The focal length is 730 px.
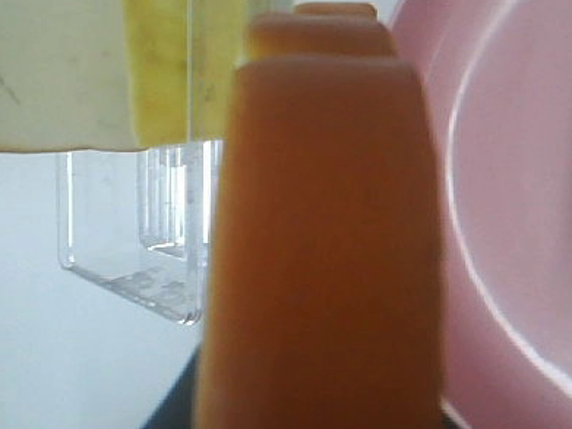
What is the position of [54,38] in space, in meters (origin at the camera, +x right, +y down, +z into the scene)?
(-0.121, -0.092, 0.383)

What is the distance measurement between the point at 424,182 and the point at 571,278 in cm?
19.8

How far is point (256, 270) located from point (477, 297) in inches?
8.63

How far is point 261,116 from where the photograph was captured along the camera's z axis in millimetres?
65

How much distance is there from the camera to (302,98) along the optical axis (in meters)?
0.066

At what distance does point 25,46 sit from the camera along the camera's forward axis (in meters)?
0.374

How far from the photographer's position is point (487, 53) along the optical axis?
255 millimetres

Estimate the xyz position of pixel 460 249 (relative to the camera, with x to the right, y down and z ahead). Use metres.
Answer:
(0.064, 0.013, 0.272)

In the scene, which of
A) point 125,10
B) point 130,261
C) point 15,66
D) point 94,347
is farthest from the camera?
point 94,347

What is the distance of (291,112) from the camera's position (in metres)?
0.065

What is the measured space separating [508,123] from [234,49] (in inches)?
5.49

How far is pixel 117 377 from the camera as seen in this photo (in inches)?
19.74

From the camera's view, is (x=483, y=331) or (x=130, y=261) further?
(x=130, y=261)

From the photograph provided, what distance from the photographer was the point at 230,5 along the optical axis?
334 mm

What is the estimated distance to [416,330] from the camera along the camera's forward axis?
0.063 metres

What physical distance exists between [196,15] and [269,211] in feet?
0.887

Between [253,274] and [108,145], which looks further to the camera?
[108,145]

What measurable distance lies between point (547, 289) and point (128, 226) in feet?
0.919

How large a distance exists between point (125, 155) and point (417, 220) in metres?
0.399

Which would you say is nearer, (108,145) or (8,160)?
(108,145)

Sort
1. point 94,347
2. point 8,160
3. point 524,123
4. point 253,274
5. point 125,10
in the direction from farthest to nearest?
point 8,160 → point 94,347 → point 125,10 → point 524,123 → point 253,274

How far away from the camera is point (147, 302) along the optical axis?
0.367m

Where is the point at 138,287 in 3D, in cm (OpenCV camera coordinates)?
(-7.8, 3.9, 38.7)
